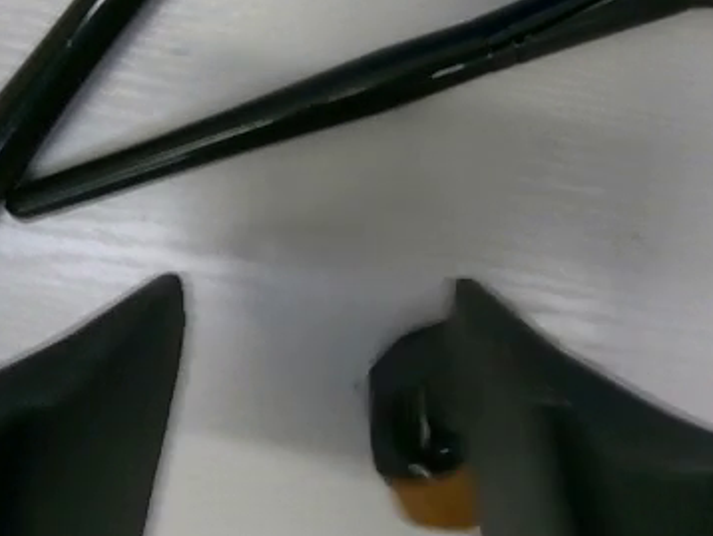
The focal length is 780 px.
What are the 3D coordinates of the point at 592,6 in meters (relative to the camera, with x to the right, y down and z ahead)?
(0.045, -0.050, 0.145)

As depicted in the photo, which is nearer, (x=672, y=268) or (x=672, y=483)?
(x=672, y=483)

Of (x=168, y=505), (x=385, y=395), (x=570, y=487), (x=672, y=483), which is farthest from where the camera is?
(x=168, y=505)

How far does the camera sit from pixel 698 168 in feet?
0.543

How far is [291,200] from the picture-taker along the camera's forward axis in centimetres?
16.7

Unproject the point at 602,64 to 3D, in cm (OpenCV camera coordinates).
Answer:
(5.0, -4.1, 15.6)

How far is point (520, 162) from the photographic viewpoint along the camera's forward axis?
164mm

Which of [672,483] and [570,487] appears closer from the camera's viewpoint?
[672,483]

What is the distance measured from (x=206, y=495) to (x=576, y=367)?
127mm

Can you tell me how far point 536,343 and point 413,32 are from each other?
7.3 centimetres

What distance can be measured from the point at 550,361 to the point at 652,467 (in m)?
0.039

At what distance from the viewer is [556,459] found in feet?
0.251

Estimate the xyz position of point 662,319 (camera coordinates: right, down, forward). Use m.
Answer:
(0.070, 0.012, 0.181)

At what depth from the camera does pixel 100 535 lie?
4.05 inches

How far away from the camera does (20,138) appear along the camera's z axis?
0.153 metres

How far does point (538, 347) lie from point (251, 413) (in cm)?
10.0

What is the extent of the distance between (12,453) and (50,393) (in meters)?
0.015

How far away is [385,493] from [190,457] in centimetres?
4.9

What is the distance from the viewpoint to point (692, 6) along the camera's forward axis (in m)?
0.147

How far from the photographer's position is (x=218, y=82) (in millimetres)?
156

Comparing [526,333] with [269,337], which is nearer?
[526,333]

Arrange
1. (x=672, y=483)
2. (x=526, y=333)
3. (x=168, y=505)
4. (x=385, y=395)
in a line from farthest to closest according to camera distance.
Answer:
(x=168, y=505), (x=385, y=395), (x=526, y=333), (x=672, y=483)

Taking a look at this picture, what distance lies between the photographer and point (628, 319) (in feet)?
0.593
